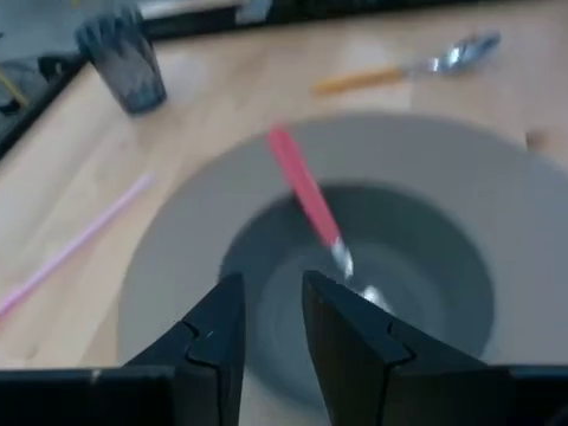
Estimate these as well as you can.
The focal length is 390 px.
> Would packing the pink straw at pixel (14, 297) away shrink the tally of items left of the gripper in the camera's view? Answer in JSON.
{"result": "yes"}
> One statement says the handle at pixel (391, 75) is right of the image centre; another says it is left. Which should be rejected, the second or the first? Answer in JSON.
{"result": "the second"}
> If the handle were dragged vertically to the bottom of the photo, would the bottom-right quarter contain it? Answer in JSON.
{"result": "yes"}
> Does the pink straw lie within pixel columns width / 2 to width? Answer in JSON.
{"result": "no"}
